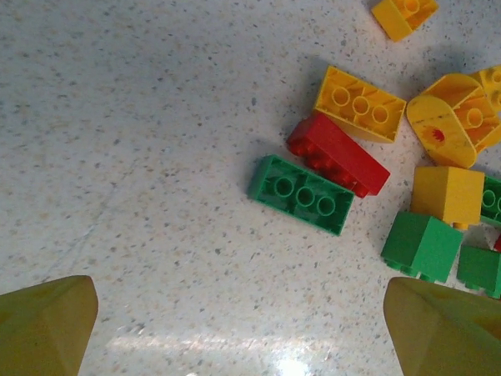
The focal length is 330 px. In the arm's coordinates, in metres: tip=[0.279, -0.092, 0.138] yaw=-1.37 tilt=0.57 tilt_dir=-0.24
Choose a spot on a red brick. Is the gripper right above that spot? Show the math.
Red brick: pixel (338, 152)
Going straight down, the gripper lands at: (189, 235)
Gap right in the picture ≈ 0.090 m
Gap up in the picture ≈ 0.053 m
Picture right, in the arm's axes = (cos(yaw), sin(yaw)) = (cos(-1.37), sin(-1.37)) = (0.199, -0.980)
Picture up, in the arm's axes = (-sin(yaw), cos(yaw)) = (0.980, 0.199)
Move = gap right × picture right + gap up × picture up = 0.090 × (0.199, -0.980) + 0.053 × (0.980, 0.199) = (0.070, -0.078) m
Target = tip + move = (0.279, -0.092) + (0.070, -0.078) = (0.349, -0.170) m
Length of the move = √(0.070² + (-0.078)²) = 0.105 m
Lined up (within 0.02 m)? 0.105 ≥ 0.02, so no
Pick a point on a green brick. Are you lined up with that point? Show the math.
Green brick: pixel (301, 194)
Going straight down, the gripper lands at: (189, 235)
Gap right in the picture ≈ 0.073 m
Gap up in the picture ≈ 0.027 m
Picture right, in the arm's axes = (cos(yaw), sin(yaw)) = (cos(-1.37), sin(-1.37)) = (0.199, -0.980)
Picture up, in the arm's axes = (-sin(yaw), cos(yaw)) = (0.980, 0.199)
Move = gap right × picture right + gap up × picture up = 0.073 × (0.199, -0.980) + 0.027 × (0.980, 0.199) = (0.041, -0.066) m
Target = tip + move = (0.279, -0.092) + (0.041, -0.066) = (0.320, -0.158) m
Length of the move = √(0.041² + (-0.066)²) = 0.078 m
Lined up (within 0.02 m)? 0.078 ≥ 0.02, so no
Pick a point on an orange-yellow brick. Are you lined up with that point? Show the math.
Orange-yellow brick: pixel (360, 102)
Going straight down, the gripper lands at: (189, 235)
Gap right in the picture ≈ 0.115 m
Gap up in the picture ≈ 0.090 m
Picture right, in the arm's axes = (cos(yaw), sin(yaw)) = (cos(-1.37), sin(-1.37)) = (0.199, -0.980)
Picture up, in the arm's axes = (-sin(yaw), cos(yaw)) = (0.980, 0.199)
Move = gap right × picture right + gap up × picture up = 0.115 × (0.199, -0.980) + 0.090 × (0.980, 0.199) = (0.111, -0.095) m
Target = tip + move = (0.279, -0.092) + (0.111, -0.095) = (0.390, -0.187) m
Length of the move = √(0.111² + (-0.095)²) = 0.146 m
Lined up (within 0.02 m)? 0.146 ≥ 0.02, so no
